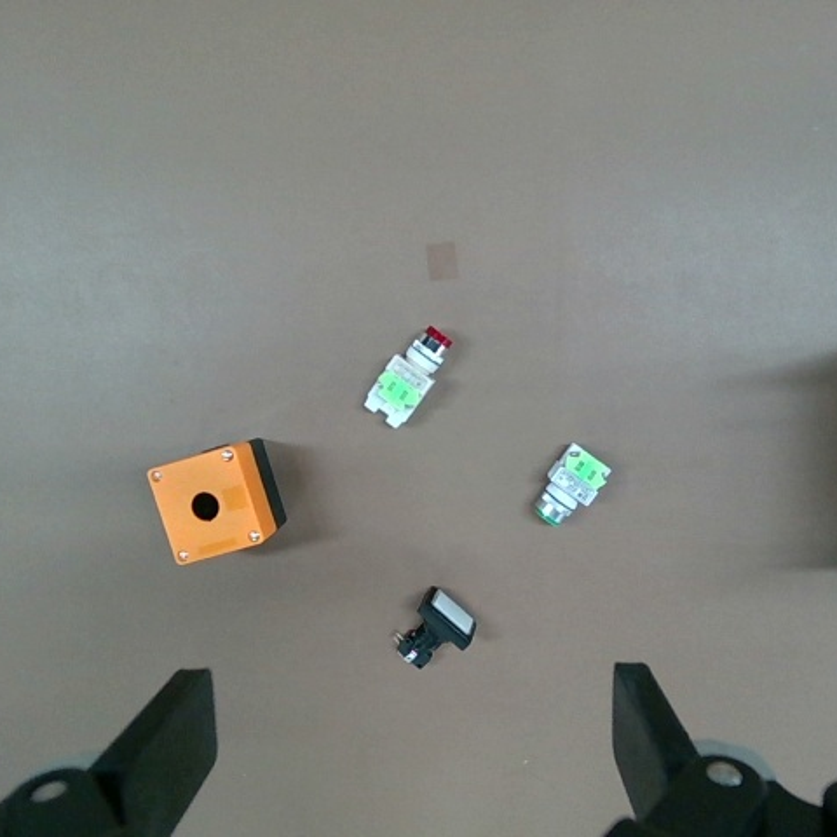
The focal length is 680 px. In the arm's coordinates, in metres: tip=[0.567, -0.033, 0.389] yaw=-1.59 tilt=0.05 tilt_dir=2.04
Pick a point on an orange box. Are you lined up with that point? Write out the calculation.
Orange box: pixel (220, 506)
Spot straight below the gripper: (467, 449)
Offset right in the picture ≈ -0.179 m
Offset up in the picture ≈ -0.030 m
Picture right, in the arm's axes = (cos(yaw), sin(yaw)) = (cos(-1.59), sin(-1.59)) = (-0.019, -1.000)
Picture up, in the arm's axes = (-sin(yaw), cos(yaw)) = (1.000, -0.019)
Move = offset right · picture right + offset up · picture up = -0.179 · (-0.019, -1.000) + (-0.030) · (1.000, -0.019) = (-0.027, 0.180) m
Target = tip + move = (0.567, -0.033) + (-0.027, 0.180) = (0.540, 0.147) m
Distance to move = √((-0.027)² + 0.180²) = 0.182 m
Lined up (within 0.02 m)? 0.182 ≥ 0.02, so no
